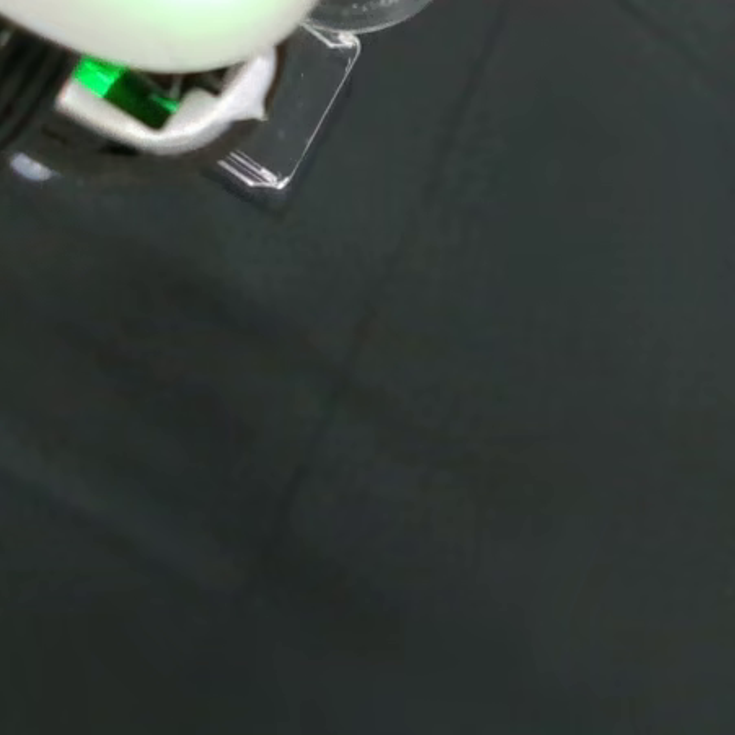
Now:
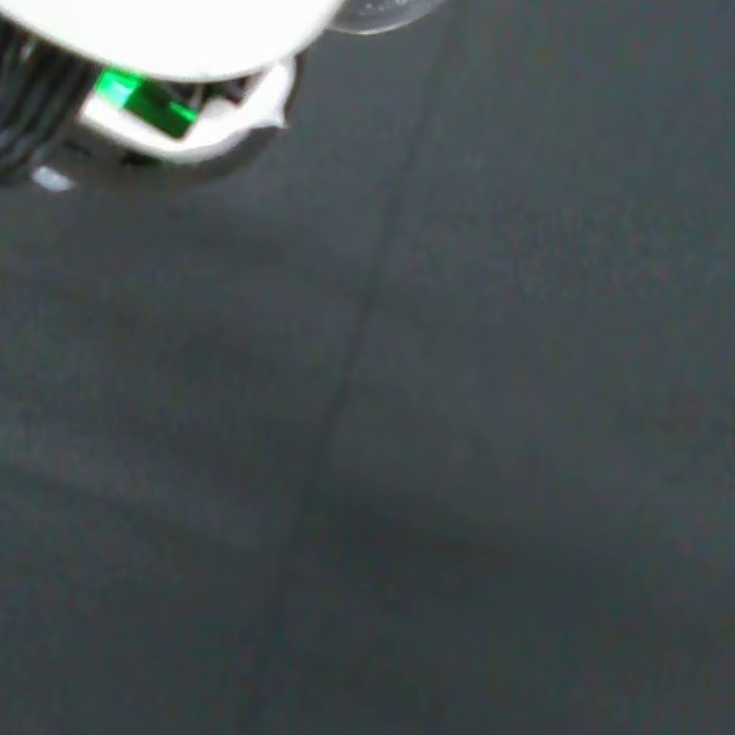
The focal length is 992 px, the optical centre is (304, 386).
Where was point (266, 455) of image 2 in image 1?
[236, 510]
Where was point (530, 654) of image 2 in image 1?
[420, 711]
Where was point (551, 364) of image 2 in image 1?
[473, 470]
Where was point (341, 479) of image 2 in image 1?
[294, 541]
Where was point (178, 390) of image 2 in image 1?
[172, 441]
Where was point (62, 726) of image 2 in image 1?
[37, 720]
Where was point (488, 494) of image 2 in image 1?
[408, 572]
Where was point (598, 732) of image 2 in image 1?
out of view
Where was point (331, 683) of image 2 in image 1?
[261, 714]
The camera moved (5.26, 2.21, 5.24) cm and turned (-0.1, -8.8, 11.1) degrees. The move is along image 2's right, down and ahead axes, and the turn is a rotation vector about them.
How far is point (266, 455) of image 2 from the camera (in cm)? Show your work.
Match in image 1: (236, 510)
Lens distortion: small
Without the rotation = (236, 510) rotated by (0.1, 8.8, -11.1) degrees = (413, 505)
Shift in x = 413 - 266 = 147 px
Pixels from centre = 413 - 304 = 109 px
Depth = (focal length * move right - pixels from centre * move ahead) / shift = (992 * 5.26 - 109 * 5.24) / 147 = (5217.92 - 571.16) / 147 = 4646.76 / 147 = 31.6 cm
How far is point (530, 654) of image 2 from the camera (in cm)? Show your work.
Match in image 1: (420, 711)
Lens distortion: small
Without the rotation = (420, 711) rotated by (0.1, 8.8, -11.1) degrees = (641, 676)
Shift in x = 641 - 530 = 111 px
Pixels from centre = 641 - 304 = 337 px
Depth = (focal length * move right - pixels from centre * move ahead) / shift = (992 * 5.26 - 337 * 5.24) / 111 = (5217.92 - 1765.88) / 111 = 3452.04 / 111 = 31.1 cm
